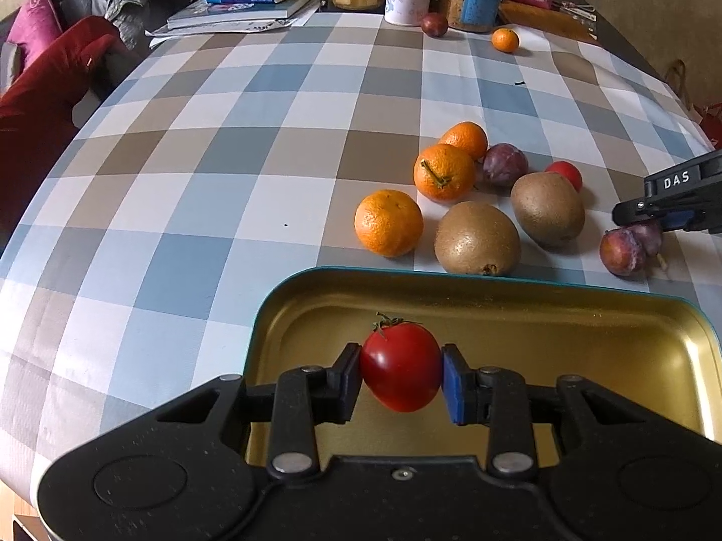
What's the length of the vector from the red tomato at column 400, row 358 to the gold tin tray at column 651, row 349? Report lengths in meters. roughly 0.205 meters
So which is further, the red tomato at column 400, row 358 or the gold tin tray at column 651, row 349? That's the gold tin tray.
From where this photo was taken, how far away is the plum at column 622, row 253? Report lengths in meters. 0.239 meters.
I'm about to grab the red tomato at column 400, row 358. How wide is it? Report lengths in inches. 1.3 inches, roughly.
